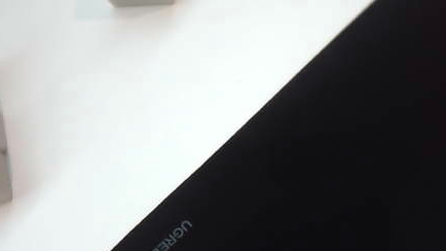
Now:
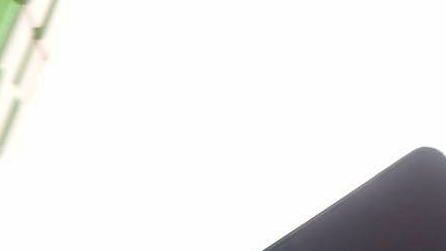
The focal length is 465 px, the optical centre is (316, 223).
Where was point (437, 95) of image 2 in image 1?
out of view
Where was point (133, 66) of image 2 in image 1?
out of view
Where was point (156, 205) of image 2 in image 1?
[277, 1]
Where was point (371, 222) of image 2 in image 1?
out of view
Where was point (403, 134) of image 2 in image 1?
out of view
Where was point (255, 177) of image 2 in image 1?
out of view
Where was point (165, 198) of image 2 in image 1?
out of view
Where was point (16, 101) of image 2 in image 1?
out of view
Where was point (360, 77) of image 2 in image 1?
out of view
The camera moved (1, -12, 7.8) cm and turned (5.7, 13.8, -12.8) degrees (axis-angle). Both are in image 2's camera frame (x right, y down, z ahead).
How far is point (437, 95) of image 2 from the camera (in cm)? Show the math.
In image 1: out of view, so can't triangulate
Depth: about 30.1 cm
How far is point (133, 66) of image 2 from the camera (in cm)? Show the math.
In image 1: out of view, so can't triangulate
Depth: about 25.9 cm
